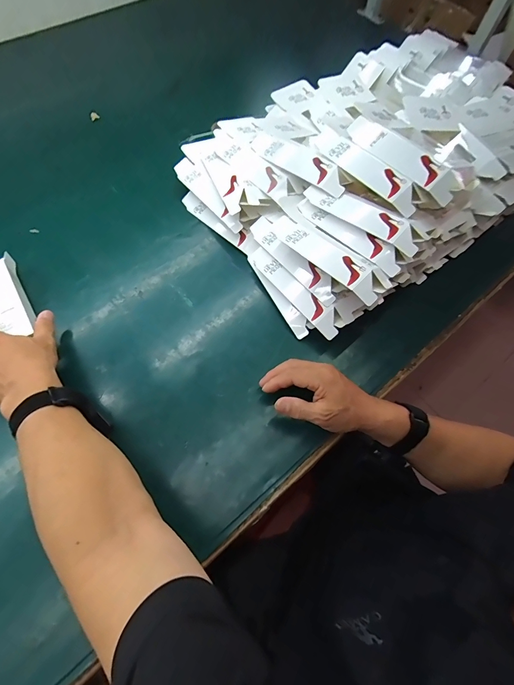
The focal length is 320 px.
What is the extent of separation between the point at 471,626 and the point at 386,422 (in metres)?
0.23

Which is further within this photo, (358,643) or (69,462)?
(69,462)

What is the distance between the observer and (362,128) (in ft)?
1.57

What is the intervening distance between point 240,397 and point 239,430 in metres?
0.04

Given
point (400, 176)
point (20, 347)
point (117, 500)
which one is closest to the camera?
point (117, 500)

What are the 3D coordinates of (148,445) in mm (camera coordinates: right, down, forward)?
(-143, 136, 421)

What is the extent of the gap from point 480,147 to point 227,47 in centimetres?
98.8

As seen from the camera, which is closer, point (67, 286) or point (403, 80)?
point (67, 286)

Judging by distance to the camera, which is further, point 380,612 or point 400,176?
point 400,176

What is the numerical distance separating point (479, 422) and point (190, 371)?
185.5 cm

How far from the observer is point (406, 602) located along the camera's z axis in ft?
0.75

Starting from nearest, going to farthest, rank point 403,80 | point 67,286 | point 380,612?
point 380,612
point 67,286
point 403,80

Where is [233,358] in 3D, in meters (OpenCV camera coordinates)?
(-0.035, 0.024, 0.479)

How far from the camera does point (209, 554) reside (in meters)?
0.37

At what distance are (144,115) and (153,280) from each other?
1.467 feet

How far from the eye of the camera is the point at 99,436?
13.91 inches

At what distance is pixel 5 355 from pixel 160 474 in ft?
0.77

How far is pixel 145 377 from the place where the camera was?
0.45 metres

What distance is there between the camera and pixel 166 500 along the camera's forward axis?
398mm

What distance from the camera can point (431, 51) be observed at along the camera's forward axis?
70.7cm

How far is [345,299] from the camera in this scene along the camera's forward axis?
47.0 centimetres

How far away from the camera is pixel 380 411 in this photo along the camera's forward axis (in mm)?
395

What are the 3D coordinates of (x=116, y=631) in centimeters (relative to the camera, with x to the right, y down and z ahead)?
(-9.3, 19.1, 21.1)
